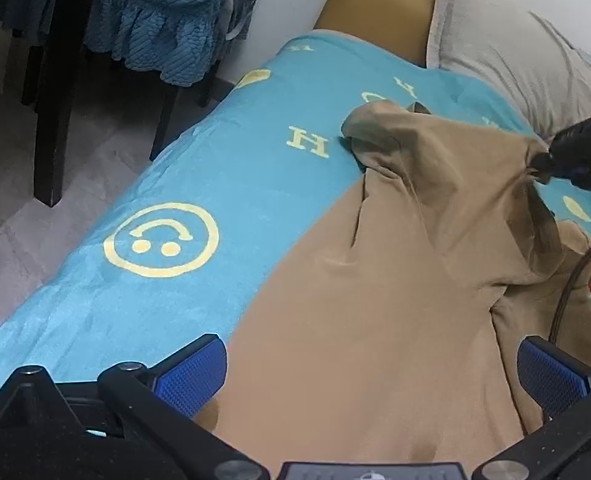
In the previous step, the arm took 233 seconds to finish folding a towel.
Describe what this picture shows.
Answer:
A brown garment lies on a bed with a turquoise cover printed with yellow designs, with a black gripper with blue pads in the foreground.
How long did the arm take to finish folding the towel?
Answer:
It took 233 seconds.
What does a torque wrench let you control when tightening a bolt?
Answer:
It lets you control how much turning force is applied to the bolt.
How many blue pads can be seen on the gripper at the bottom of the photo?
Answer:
There are two blue pads.
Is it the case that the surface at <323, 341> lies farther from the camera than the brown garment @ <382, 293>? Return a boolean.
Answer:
false
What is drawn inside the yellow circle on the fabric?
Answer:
A smiley face
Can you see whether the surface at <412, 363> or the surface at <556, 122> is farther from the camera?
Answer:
the surface at <556, 122>
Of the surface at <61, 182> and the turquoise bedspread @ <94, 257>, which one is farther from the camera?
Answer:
the surface at <61, 182>
